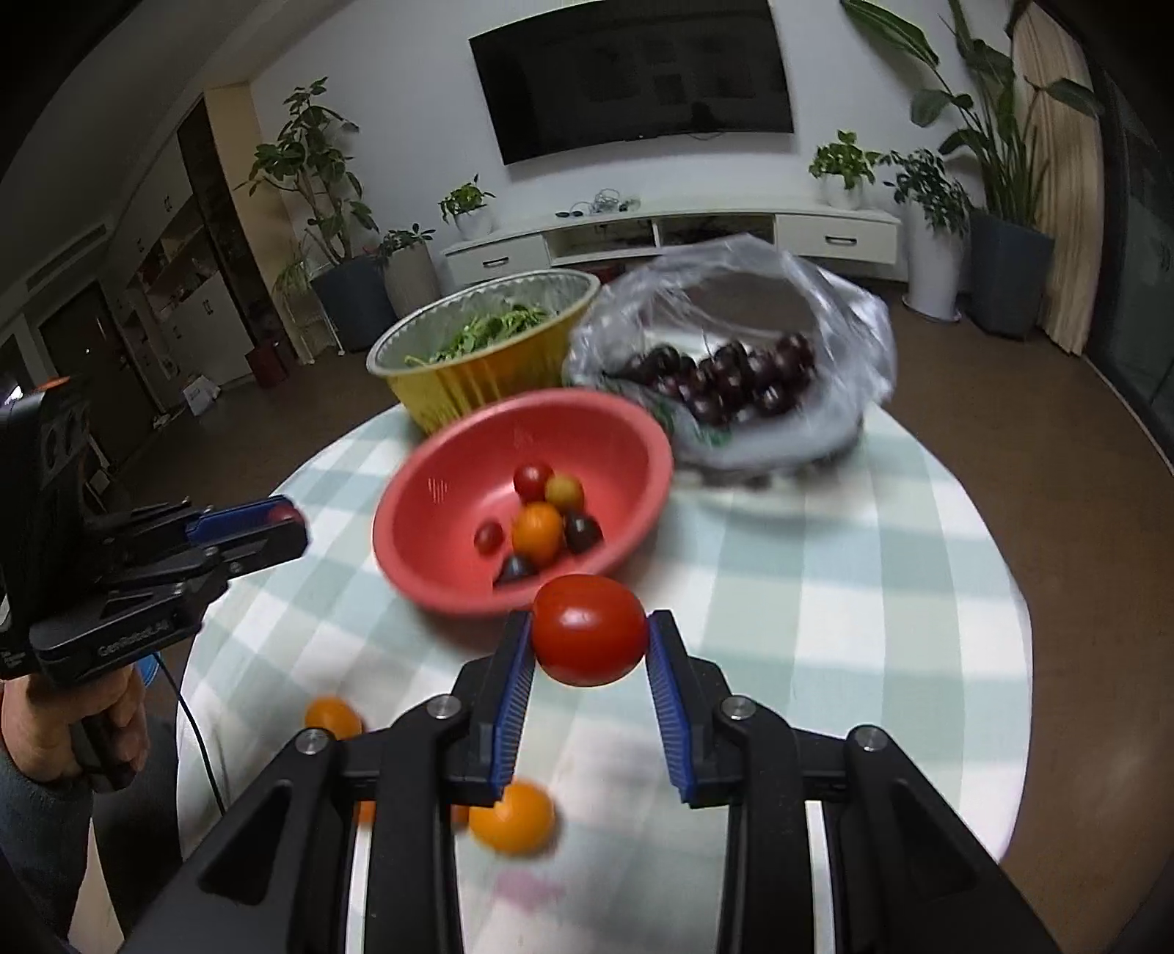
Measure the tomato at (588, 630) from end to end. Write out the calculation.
Real size ≈ 2.9 cm
Edges: (531, 630), (647, 630)
Size in pixels = 647 − 531 = 116 px
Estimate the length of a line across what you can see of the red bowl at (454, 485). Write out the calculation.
Real size ≈ 18.8 cm
Edges: (378, 561), (665, 438)
Size in pixels = √((665 − 378)² + (561 − 438)²) = 312 px
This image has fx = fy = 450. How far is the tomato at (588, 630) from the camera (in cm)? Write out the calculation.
Distance from the camera = focal length × real size / size in pixels = 450 × 2.9 / 116 = 11.2 cm
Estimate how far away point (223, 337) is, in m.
2.48
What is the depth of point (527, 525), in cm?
27.6
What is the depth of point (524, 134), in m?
1.52
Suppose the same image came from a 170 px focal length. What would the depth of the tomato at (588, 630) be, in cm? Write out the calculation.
Distance from the camera = focal length × real size / size in pixels = 170 × 2.9 / 116 = 4.2 cm
